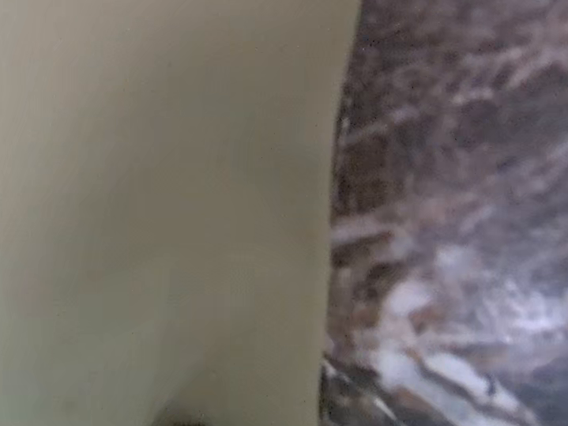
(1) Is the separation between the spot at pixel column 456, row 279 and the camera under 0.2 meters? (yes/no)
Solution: Yes.
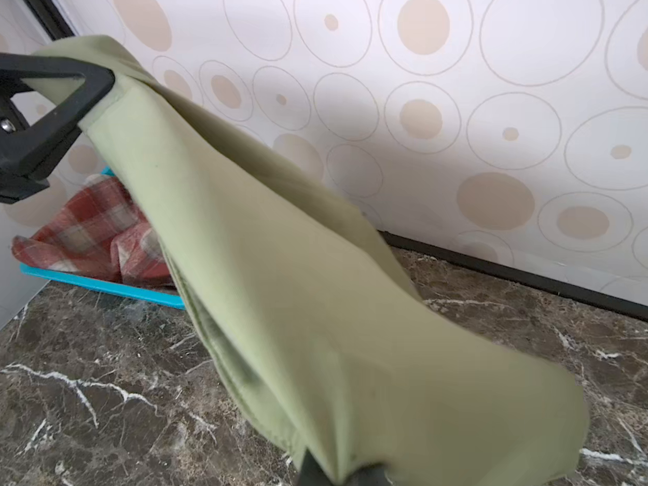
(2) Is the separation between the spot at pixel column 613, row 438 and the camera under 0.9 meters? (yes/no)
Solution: Yes.
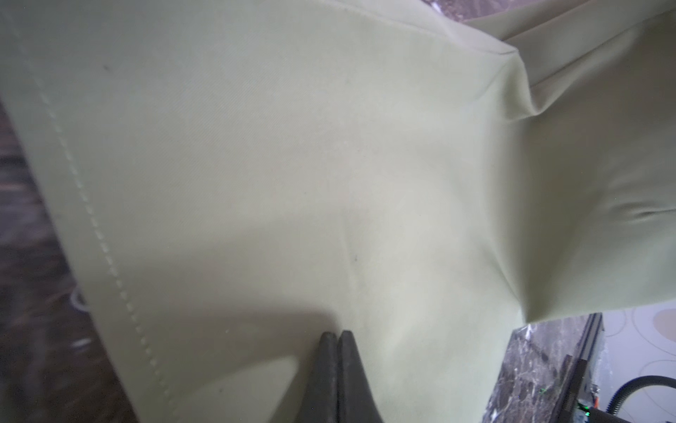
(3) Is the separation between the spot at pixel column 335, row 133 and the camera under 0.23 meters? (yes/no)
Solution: Yes.
